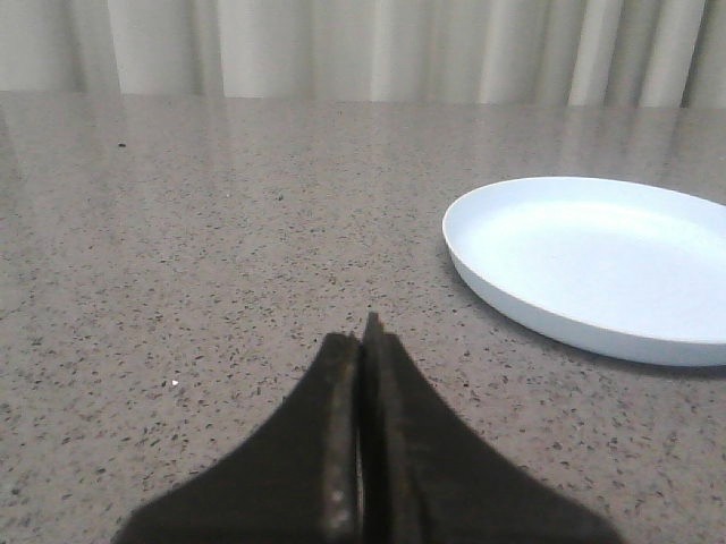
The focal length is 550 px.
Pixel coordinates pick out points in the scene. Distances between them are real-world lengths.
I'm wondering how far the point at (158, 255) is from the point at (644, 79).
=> 61.7 centimeters
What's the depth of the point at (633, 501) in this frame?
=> 17.3 centimeters
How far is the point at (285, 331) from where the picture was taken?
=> 25.0 centimeters
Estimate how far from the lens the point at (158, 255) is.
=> 31.2 centimeters
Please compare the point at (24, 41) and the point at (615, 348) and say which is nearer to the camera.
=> The point at (615, 348)
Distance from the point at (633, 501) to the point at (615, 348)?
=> 6.9 centimeters
